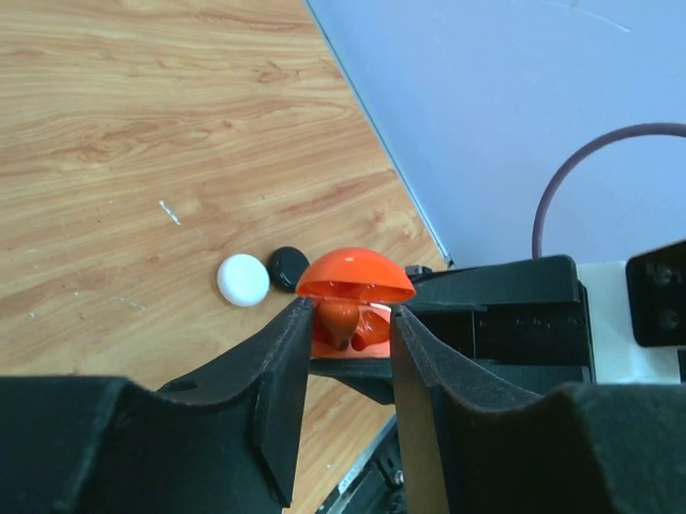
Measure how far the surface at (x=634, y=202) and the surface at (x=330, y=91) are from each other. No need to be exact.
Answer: My estimate is 45 centimeters.
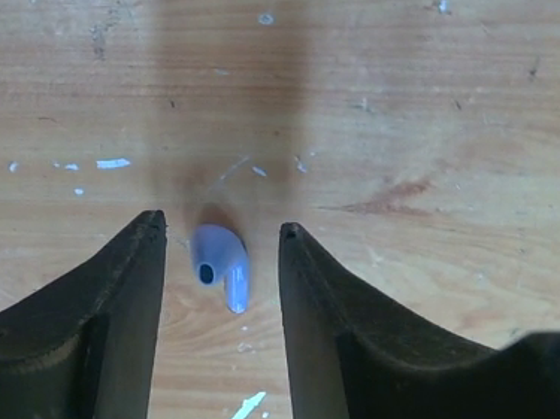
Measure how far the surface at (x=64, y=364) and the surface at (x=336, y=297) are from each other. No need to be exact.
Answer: My estimate is 5 centimeters.
